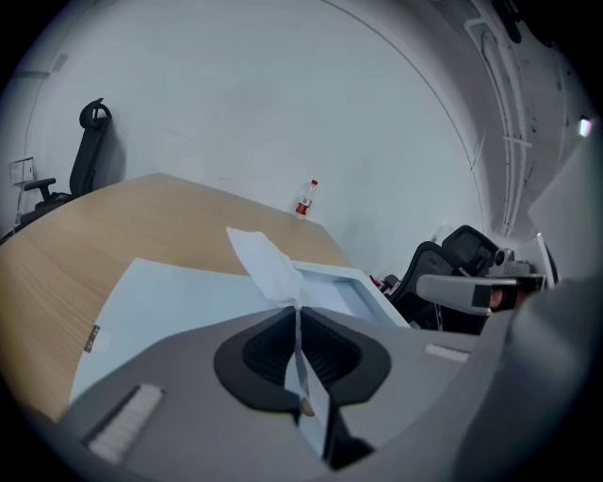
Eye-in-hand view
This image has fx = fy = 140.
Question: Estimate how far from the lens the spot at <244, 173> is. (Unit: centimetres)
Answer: 66.6

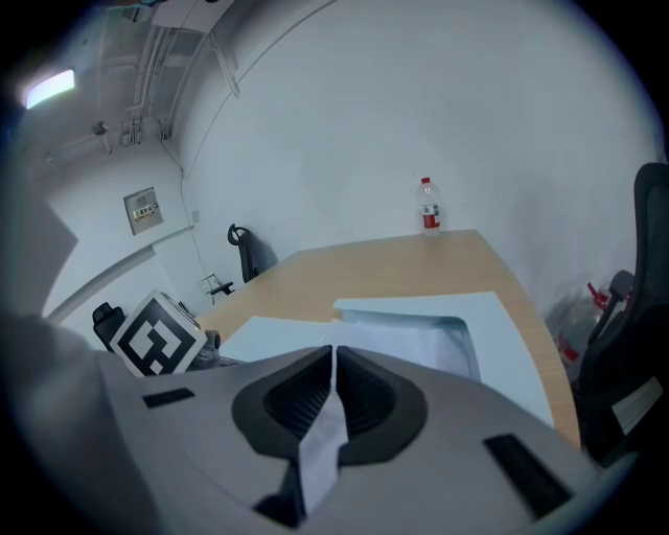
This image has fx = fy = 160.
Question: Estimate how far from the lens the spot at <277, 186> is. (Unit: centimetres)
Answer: 88.4

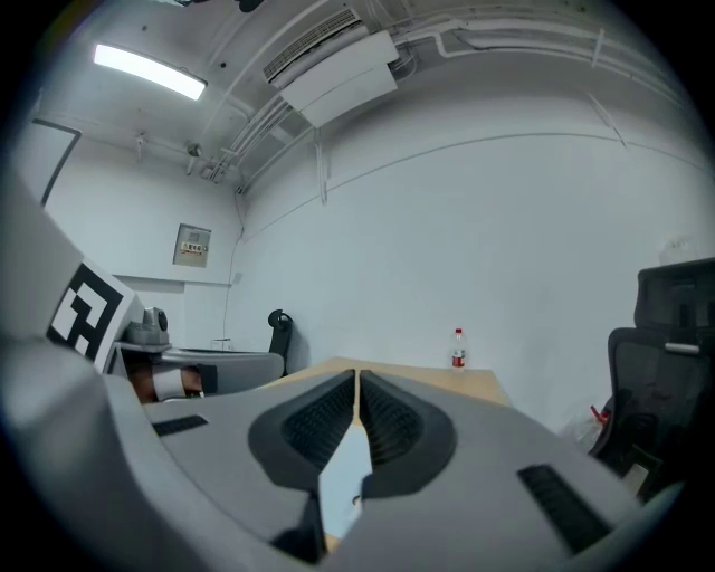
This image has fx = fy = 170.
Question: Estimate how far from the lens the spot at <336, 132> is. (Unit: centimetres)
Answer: 141.8

